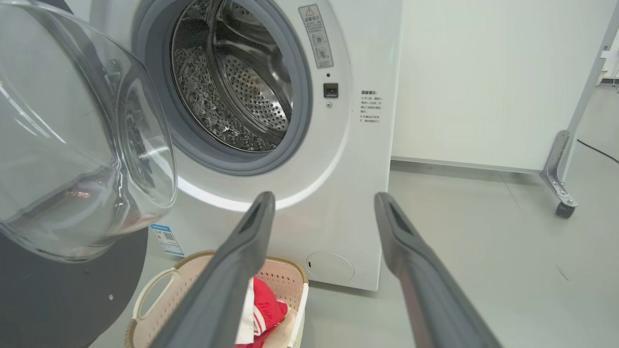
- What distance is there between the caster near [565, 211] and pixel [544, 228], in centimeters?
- Roughly 10.2 cm in a straight line.
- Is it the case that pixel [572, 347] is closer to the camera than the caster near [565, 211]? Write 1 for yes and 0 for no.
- 1
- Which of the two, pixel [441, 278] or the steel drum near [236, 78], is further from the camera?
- The steel drum near [236, 78] sits farther back.
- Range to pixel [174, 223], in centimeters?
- It's roughly 60.1 cm from the lens.
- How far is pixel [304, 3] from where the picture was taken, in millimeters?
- 316 mm or so.
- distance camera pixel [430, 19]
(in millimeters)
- Close to 728 mm.
